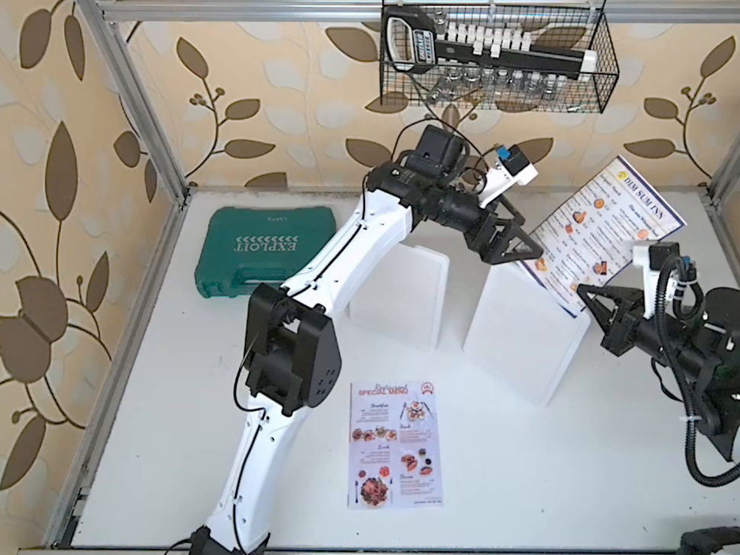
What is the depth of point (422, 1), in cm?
92.5
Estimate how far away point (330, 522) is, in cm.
85.5
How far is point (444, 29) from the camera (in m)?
0.833
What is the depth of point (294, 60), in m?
1.022
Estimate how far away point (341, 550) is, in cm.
79.4
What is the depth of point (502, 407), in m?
0.921
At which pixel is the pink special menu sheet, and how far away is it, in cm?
(395, 446), 88.1 cm
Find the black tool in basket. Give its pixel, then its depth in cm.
(416, 35), 85.1 cm
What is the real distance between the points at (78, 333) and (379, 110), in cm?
65.5
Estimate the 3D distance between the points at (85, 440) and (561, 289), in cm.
80.7
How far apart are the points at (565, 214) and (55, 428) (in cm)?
82.9
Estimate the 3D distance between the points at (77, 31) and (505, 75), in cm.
70.3
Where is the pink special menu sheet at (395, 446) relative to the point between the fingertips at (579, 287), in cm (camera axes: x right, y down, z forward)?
-25.6, 25.6, 10.2
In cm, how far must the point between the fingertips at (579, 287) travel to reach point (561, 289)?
2.6
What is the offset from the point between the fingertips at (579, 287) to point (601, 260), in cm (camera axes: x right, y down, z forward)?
2.4, -3.7, -2.0
